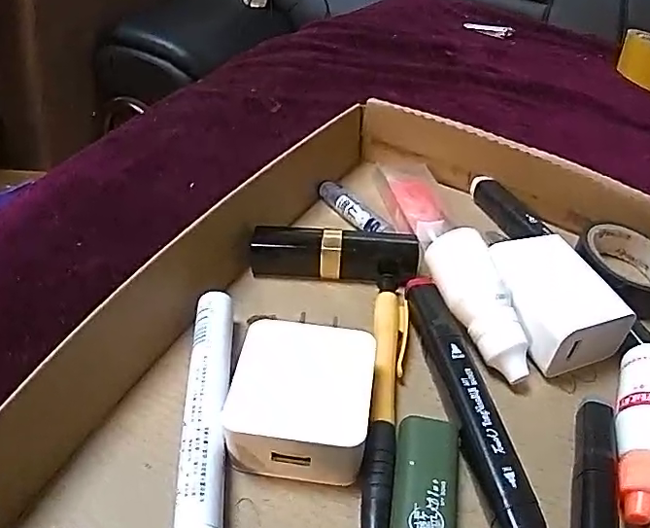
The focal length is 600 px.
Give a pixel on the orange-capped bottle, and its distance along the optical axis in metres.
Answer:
[644,427], 0.190 metres

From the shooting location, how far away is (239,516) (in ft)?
0.578

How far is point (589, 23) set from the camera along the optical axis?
4.448 ft

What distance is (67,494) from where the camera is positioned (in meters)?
0.177

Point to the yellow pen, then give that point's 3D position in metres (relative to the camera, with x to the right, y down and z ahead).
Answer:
(382, 432), at (0.019, 0.055, 0.191)

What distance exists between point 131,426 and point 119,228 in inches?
4.88

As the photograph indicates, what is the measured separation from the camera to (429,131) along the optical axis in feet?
1.124

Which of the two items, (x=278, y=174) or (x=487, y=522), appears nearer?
(x=487, y=522)

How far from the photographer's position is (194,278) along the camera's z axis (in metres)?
0.243

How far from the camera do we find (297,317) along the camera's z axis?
0.249m

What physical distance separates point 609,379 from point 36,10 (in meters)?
1.298

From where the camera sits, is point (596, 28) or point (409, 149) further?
point (596, 28)

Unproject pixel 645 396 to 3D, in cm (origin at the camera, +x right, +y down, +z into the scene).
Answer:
(12.1, 4.6, 19.8)

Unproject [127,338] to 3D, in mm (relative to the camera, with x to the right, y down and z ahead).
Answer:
(-73, 26, 212)

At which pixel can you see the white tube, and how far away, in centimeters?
(202, 480), 17.1 centimeters

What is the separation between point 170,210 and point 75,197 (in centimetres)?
5.8

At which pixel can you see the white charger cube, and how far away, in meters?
(299,403), 0.183 meters

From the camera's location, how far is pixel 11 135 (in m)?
1.283

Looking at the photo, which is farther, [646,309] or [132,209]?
[132,209]

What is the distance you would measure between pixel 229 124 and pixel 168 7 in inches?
48.40

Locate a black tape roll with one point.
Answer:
[634,271]

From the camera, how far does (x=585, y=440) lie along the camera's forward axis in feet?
0.630
